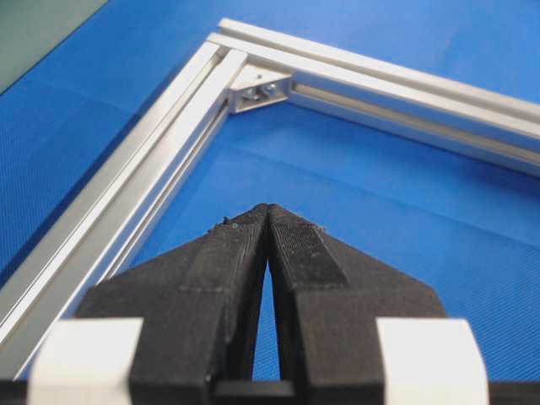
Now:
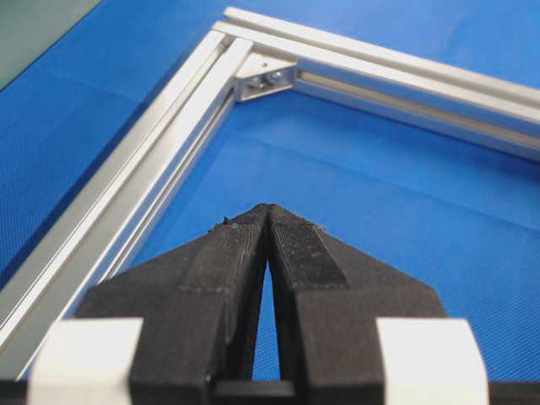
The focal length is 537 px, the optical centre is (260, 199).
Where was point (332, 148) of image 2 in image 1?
[326, 161]
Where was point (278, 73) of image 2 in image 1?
[273, 85]
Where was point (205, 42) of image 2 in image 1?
[198, 55]
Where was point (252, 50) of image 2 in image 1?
[246, 62]
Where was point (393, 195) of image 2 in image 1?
[387, 209]
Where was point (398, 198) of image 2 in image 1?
[392, 212]
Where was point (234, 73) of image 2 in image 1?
[228, 85]
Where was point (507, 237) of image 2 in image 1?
[503, 253]
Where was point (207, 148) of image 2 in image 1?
[199, 159]
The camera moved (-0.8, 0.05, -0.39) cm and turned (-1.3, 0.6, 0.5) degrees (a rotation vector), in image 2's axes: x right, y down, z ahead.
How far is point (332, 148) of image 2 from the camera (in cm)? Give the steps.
In image 1: (326, 161)
Lens distortion: small
Without the rotation = (326, 161) rotated by (1.3, -0.6, -0.5) degrees = (320, 148)
Shift in x = 320 - 332 = -12 px
Pixels from centre = 320 - 260 = 60 px
Depth = (focal length * move right - pixels from centre * move ahead) / shift = (537 * (-0.8) - 60 * (-0.39)) / (-12) = (-429.6 - (-23.4)) / (-12) = -406.2 / (-12) = 33.9 cm
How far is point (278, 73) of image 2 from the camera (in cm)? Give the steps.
In image 1: (273, 85)
Lens distortion: small
Without the rotation = (273, 85) rotated by (1.3, -0.6, -0.5) degrees = (266, 72)
Shift in x = 266 - 278 = -12 px
Pixels from centre = 266 - 260 = 6 px
Depth = (focal length * move right - pixels from centre * move ahead) / shift = (537 * (-0.8) - 6 * (-0.39)) / (-12) = (-429.6 - (-2.34)) / (-12) = -427.26 / (-12) = 35.6 cm
